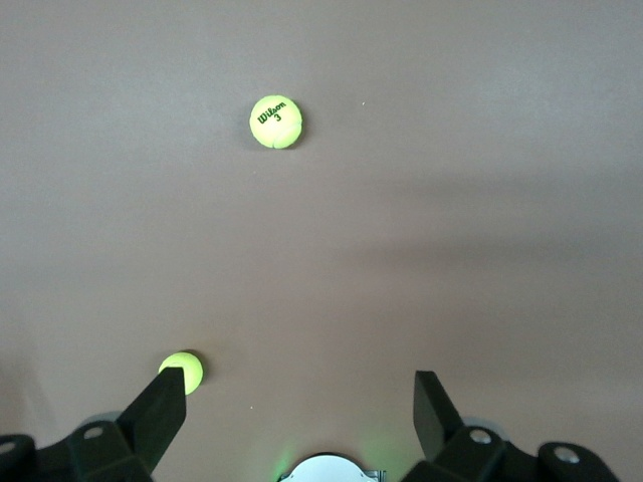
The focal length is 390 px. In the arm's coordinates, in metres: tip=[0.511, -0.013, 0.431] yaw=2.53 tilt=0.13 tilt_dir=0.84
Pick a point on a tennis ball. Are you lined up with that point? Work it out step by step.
Tennis ball: pixel (275, 117)
Going straight down, the gripper lands at: (322, 223)
Offset right in the image ≈ -0.055 m
Offset up in the image ≈ 0.148 m
Image right, in the arm's axes = (cos(yaw), sin(yaw)) = (cos(2.53), sin(2.53)) = (-0.819, 0.574)
Image up, in the arm's axes = (-sin(yaw), cos(yaw)) = (-0.574, -0.819)
Move = offset right · image right + offset up · image up = -0.055 · (-0.819, 0.574) + 0.148 · (-0.574, -0.819) = (-0.040, -0.153) m
Target = tip + move = (0.511, -0.013) + (-0.040, -0.153) = (0.471, -0.166) m
Length of the move = √((-0.040)² + (-0.153)²) = 0.158 m
Lined up (within 0.02 m)? 0.158 ≥ 0.02, so no
